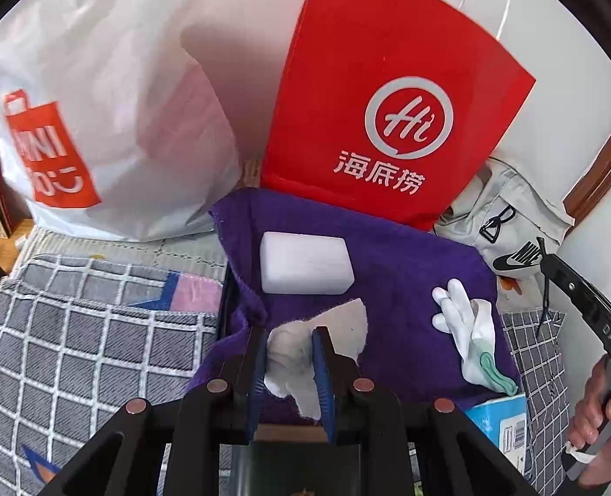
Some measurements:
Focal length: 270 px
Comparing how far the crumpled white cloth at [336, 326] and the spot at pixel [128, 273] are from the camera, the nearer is the crumpled white cloth at [336, 326].
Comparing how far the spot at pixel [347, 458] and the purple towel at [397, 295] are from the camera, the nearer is the spot at pixel [347, 458].
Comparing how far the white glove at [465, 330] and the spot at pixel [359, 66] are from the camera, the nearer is the spot at pixel [359, 66].
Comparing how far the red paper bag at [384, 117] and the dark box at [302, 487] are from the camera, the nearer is the dark box.
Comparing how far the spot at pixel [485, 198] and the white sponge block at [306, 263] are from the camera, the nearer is the white sponge block at [306, 263].
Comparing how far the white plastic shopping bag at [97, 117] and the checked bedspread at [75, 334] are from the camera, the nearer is the white plastic shopping bag.
